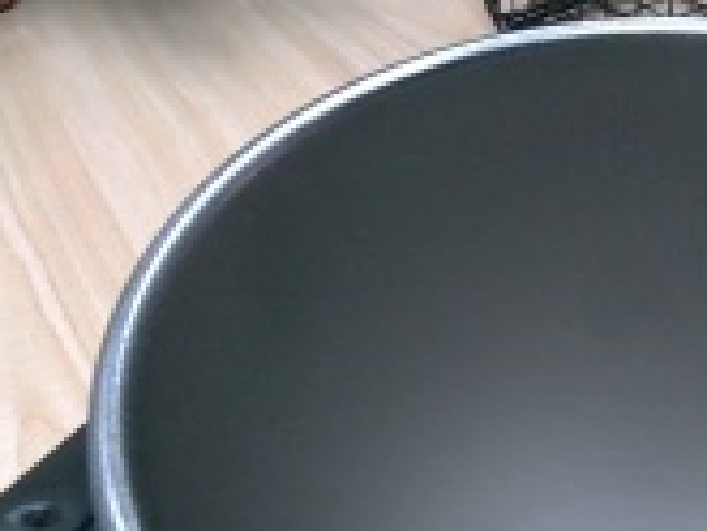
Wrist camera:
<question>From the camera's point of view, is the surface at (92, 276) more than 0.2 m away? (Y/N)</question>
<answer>Y</answer>
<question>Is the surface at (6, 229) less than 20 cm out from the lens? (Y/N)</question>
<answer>N</answer>
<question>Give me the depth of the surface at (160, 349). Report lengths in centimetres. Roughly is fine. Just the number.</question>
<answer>7</answer>
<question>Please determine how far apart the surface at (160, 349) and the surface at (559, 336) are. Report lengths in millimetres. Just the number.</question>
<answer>51</answer>
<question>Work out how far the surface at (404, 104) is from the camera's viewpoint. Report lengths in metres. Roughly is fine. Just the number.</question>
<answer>0.08</answer>
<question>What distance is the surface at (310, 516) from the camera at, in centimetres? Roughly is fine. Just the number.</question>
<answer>8</answer>
